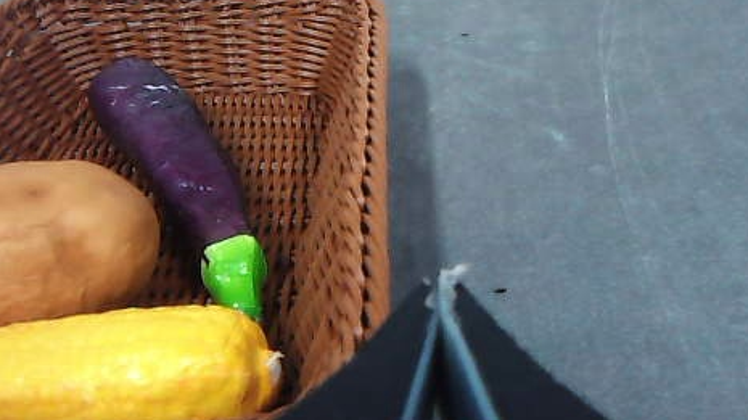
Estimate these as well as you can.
If fog creeps into the image from the bottom edge, which of the eggplant @ (143, 111) or the yellow vegetable @ (158, 367) is swallowed first?
A) the eggplant B) the yellow vegetable
B) the yellow vegetable
Which is nearer to bumping into the top border of the picture: the yellow vegetable @ (158, 367) or the potato @ (29, 240)?
A) the potato B) the yellow vegetable
A) the potato
If someone looks at a mirrored copy of this photo, which side, right or left, should they search for the potato @ (29, 240)?
A) left B) right
B) right
